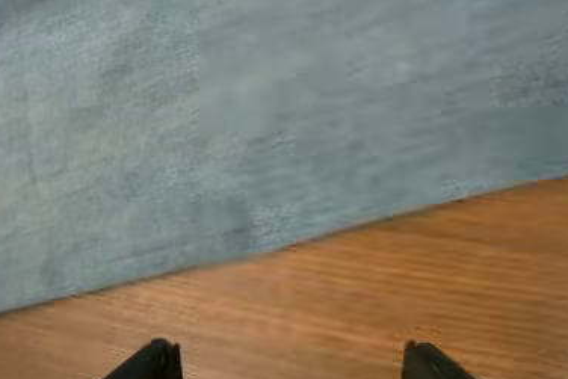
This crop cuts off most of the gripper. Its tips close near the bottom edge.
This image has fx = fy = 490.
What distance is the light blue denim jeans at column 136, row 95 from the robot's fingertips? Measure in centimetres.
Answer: 16.7cm
